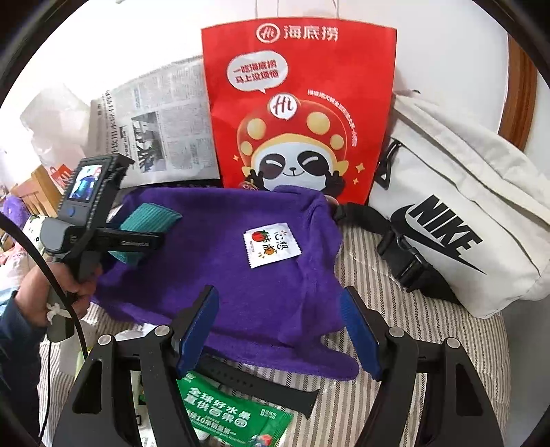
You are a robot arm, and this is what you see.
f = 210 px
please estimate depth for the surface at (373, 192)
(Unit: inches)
10.8
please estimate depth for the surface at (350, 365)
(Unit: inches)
6.2
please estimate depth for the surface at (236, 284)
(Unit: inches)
9.2
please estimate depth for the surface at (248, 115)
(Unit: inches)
9.4
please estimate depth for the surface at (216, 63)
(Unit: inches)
7.5
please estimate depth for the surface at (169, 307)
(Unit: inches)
8.3
